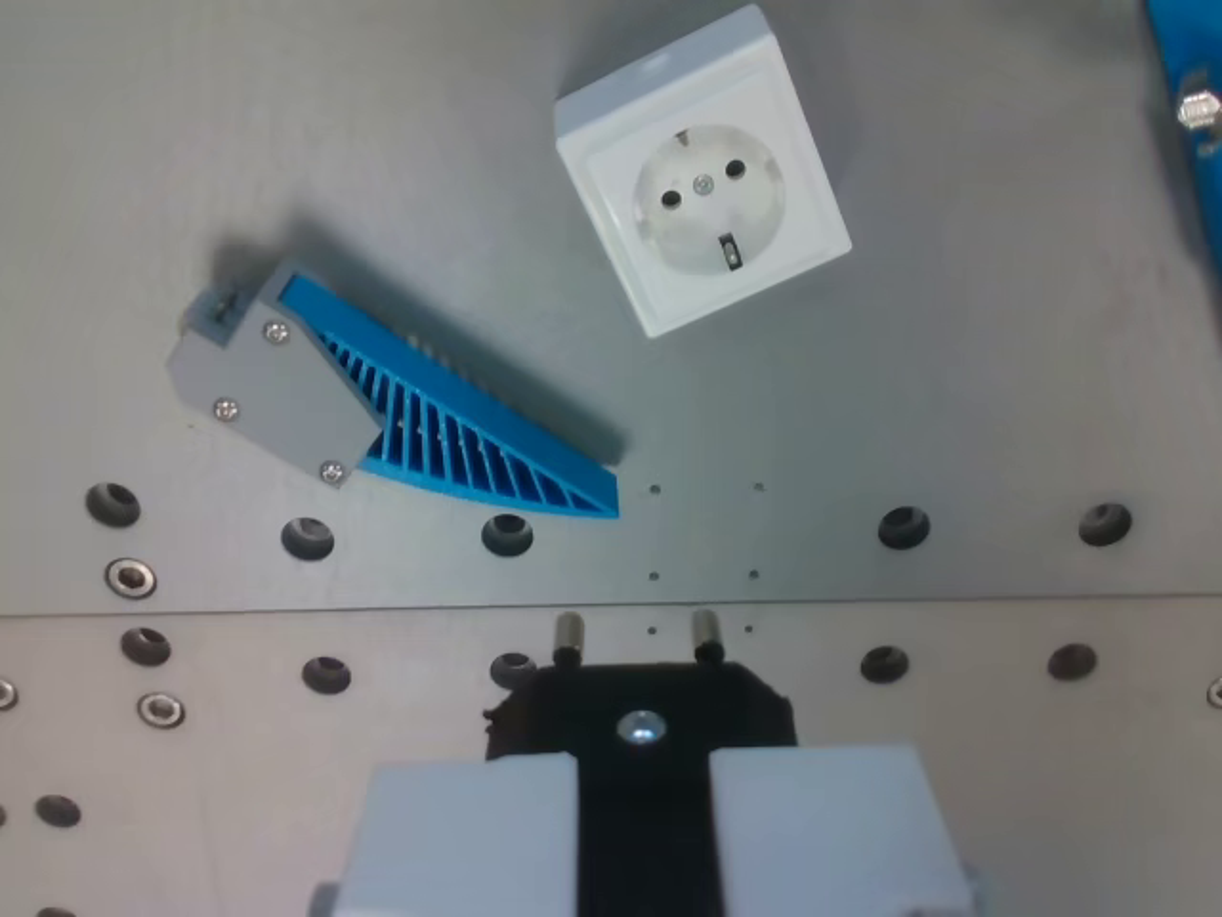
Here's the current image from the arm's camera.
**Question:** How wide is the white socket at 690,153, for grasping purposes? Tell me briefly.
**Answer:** A gripper closing on the white socket at 690,153 needs an opening of about 2.3 in.

